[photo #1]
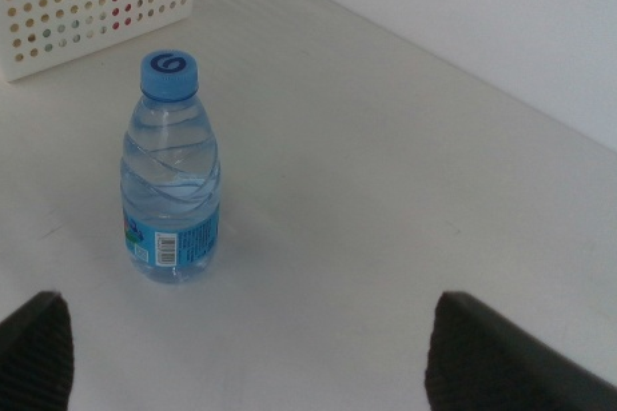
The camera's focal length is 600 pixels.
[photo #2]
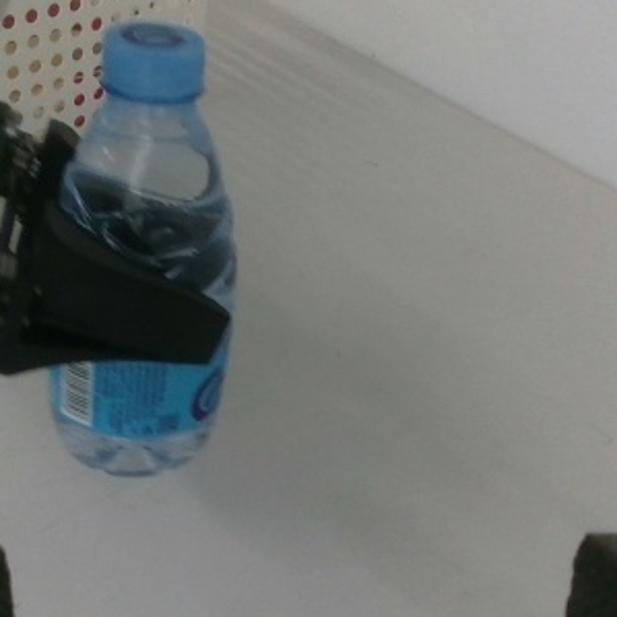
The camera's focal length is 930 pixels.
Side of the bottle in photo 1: left.
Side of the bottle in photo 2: left.
